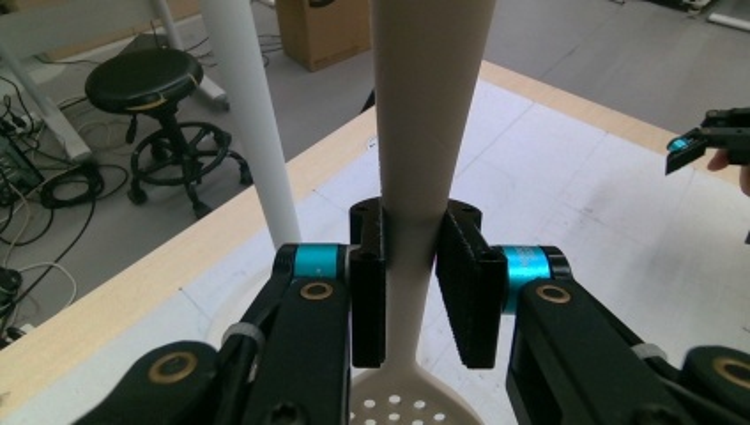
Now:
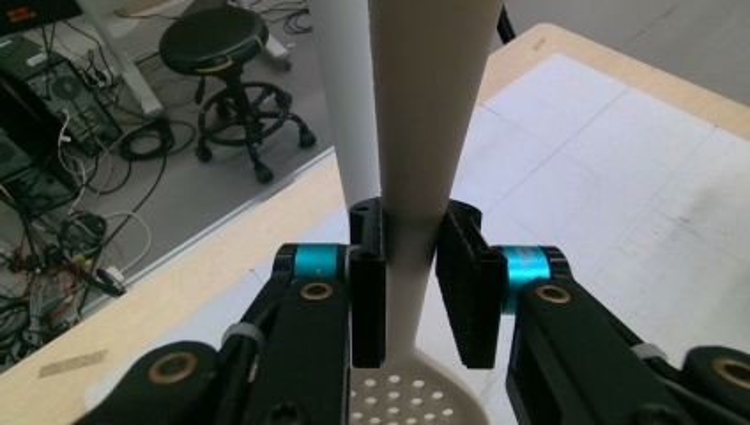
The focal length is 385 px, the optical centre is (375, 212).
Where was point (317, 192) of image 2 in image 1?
[249, 209]
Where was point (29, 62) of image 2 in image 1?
out of view
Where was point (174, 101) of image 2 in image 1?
[104, 145]
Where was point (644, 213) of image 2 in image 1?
[555, 207]
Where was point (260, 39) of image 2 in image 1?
[195, 78]
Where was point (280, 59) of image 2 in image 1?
[218, 99]
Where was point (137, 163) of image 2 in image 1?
[60, 210]
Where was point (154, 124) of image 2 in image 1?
[81, 169]
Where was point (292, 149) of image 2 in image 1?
[233, 187]
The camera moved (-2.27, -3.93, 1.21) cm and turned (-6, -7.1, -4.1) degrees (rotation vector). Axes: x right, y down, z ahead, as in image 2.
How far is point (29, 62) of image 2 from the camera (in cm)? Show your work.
Match in image 1: out of view, so can't triangulate
Depth ≈ 118.3 cm
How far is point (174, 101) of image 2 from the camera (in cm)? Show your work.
Match in image 1: (104, 145)
Lens distortion: small
Without the rotation = (104, 145) rotated by (6, 7.1, 4.1) degrees = (171, 92)
Disparity in y = 92 − 101 = -9 px, too small to triangulate
Depth ≈ 164.5 cm
